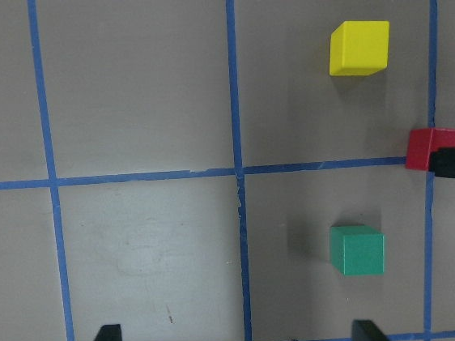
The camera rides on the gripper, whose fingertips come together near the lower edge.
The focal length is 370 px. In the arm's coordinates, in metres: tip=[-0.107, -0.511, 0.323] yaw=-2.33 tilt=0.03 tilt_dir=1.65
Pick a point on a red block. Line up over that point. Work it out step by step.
Red block: pixel (426, 141)
Spot straight below the gripper: (218, 208)
Error right in the picture ≈ 0.240 m
Error up in the picture ≈ 0.083 m
Picture right, in the arm's axes = (cos(yaw), sin(yaw)) = (cos(-2.33), sin(-2.33)) = (-0.688, -0.725)
Picture up, in the arm's axes = (-sin(yaw), cos(yaw)) = (0.725, -0.688)
Move = error right × picture right + error up × picture up = 0.240 × (-0.688, -0.725) + 0.083 × (0.725, -0.688) = (-0.105, -0.231) m
Target = tip + move = (-0.107, -0.511) + (-0.105, -0.231) = (-0.212, -0.742) m
Distance to move = √((-0.105)² + (-0.231)²) = 0.254 m
Already lined up (within 0.02 m)? 0.254 ≥ 0.02, so no
